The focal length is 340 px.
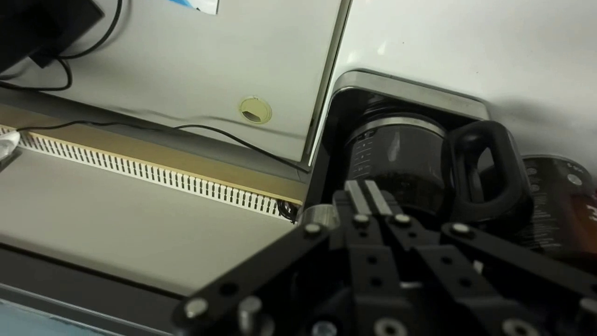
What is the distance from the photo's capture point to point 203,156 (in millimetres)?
784

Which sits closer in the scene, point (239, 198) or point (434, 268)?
point (434, 268)

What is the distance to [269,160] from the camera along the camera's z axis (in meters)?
0.821

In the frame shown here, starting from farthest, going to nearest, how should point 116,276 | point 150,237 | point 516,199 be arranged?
point 150,237 > point 116,276 > point 516,199

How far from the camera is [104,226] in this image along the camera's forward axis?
0.637 m

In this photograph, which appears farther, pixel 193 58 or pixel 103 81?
pixel 103 81

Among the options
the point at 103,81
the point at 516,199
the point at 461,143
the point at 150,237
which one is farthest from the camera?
the point at 103,81

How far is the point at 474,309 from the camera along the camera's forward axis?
0.255ft

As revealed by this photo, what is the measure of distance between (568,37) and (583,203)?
201mm

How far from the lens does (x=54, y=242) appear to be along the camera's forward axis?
1.963ft

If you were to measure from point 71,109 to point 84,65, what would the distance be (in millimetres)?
136

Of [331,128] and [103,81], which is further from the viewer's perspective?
[103,81]

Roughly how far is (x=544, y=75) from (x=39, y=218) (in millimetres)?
821

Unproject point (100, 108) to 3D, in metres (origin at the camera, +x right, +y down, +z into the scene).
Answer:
(-0.495, -0.150, 0.856)

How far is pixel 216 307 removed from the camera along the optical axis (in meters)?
0.087

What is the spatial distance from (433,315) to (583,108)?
0.469 meters

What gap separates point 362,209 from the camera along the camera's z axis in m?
0.140

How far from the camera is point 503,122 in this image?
454 mm

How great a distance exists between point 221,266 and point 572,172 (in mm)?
556

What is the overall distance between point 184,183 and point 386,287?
68.0cm

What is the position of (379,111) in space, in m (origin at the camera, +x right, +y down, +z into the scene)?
(0.101, -0.072, 0.428)

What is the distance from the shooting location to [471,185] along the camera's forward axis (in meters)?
0.379

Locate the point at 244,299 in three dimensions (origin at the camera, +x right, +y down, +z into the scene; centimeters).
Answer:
(-1.4, 3.4, 8.9)
